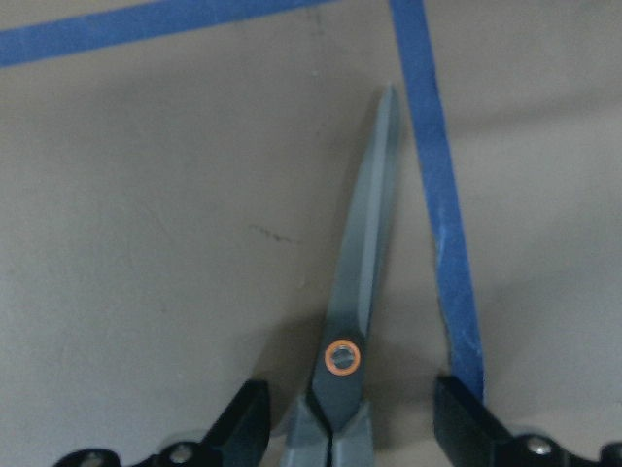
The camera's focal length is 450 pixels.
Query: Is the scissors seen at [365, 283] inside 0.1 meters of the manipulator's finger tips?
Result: Yes.
